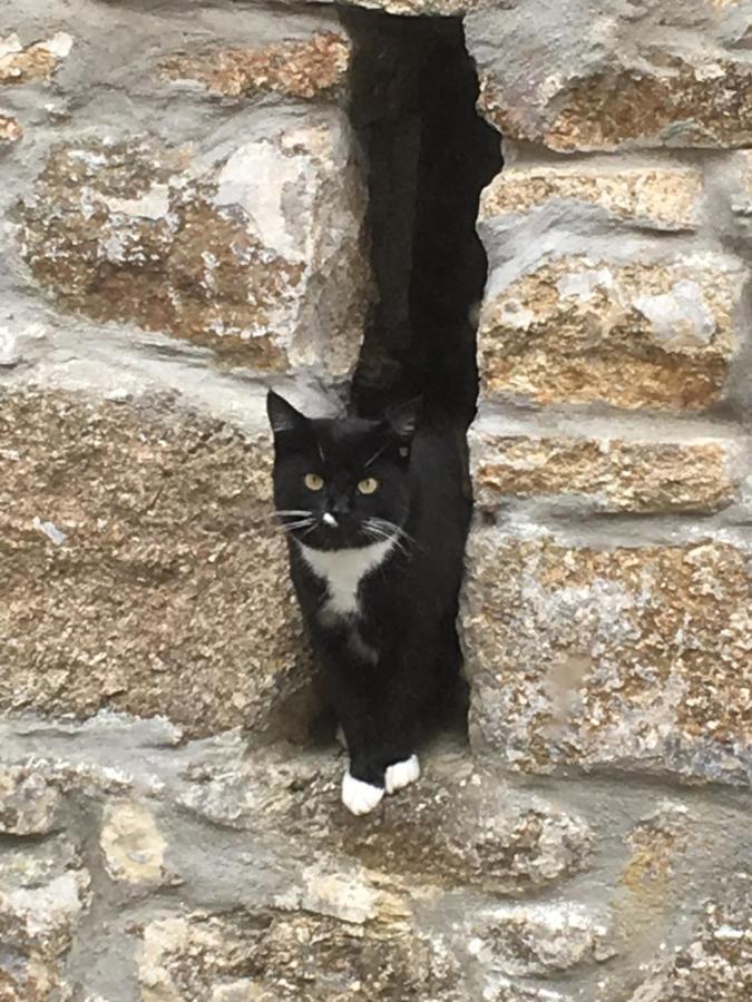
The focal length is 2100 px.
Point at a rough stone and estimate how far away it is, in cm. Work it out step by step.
Position in the image: (408, 824)
Edges: (184, 794), (588, 851)
Apparent size = sqrt((588 - 184)^2 + (851 - 794)^2) = 408 px
Real size: about 31.9 cm
Distance = focal length * real size / apparent size = 2100 * 31.9 / 408 = 164.2 cm
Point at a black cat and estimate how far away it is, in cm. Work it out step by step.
Position in the image: (374, 576)
Edges: (361, 419), (394, 789)
Apparent size = sqrt((394 - 361)^2 + (789 - 419)^2) = 371 px
Real size: about 29.1 cm
Distance = focal length * real size / apparent size = 2100 * 29.1 / 371 = 164.7 cm
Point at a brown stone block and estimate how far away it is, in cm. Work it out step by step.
Position in the image: (211, 243)
Edges: (23, 216), (368, 269)
Apparent size = sqrt((368 - 23)^2 + (269 - 216)^2) = 349 px
Real size: about 26.9 cm
Distance = focal length * real size / apparent size = 2100 * 26.9 / 349 = 161.9 cm
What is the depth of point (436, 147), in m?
1.85
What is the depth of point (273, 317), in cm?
161.9
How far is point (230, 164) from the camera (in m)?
1.61
